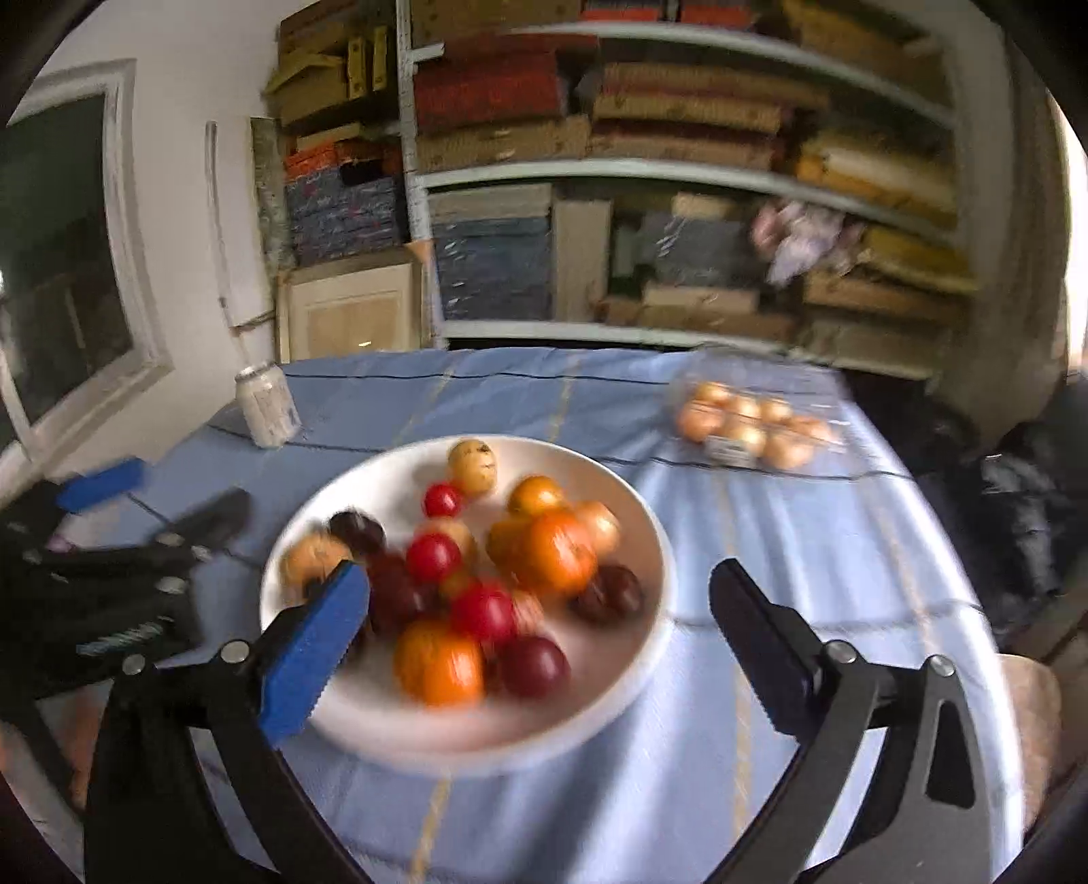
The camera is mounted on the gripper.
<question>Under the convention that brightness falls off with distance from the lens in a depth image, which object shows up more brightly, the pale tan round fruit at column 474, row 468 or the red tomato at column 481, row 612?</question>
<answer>The red tomato</answer>
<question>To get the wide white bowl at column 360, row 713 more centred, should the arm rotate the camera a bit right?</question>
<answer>No</answer>
